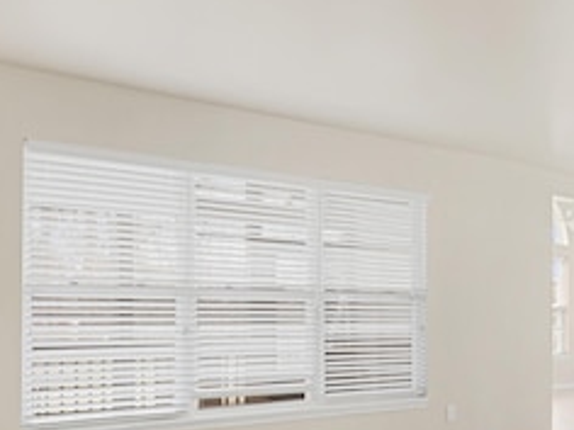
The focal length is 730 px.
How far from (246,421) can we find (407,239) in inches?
75.8

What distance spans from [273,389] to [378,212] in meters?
1.59

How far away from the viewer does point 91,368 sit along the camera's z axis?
4.49 metres

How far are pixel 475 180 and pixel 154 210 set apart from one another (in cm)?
274

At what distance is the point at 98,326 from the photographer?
4543mm

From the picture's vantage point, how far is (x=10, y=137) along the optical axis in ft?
14.6

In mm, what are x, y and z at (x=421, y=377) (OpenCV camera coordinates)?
(1080, 1300, 5638)

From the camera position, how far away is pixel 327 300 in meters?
5.35

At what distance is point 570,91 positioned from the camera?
4360 mm

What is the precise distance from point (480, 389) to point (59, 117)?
12.3 feet

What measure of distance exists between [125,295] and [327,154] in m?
1.77

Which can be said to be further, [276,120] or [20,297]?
[276,120]

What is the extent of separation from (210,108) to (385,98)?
1151 millimetres

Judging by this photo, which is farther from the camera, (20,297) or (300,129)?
(300,129)

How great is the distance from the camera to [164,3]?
11.6ft

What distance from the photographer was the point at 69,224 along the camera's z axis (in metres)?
4.56

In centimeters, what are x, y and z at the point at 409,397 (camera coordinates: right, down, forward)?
(98, 144, 559)

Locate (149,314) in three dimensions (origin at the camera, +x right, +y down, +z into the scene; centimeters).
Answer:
(-82, 64, 469)

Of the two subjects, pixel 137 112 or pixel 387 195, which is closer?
pixel 137 112

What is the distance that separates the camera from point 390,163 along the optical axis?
5705 millimetres

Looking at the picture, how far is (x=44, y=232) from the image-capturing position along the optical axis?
14.8 ft
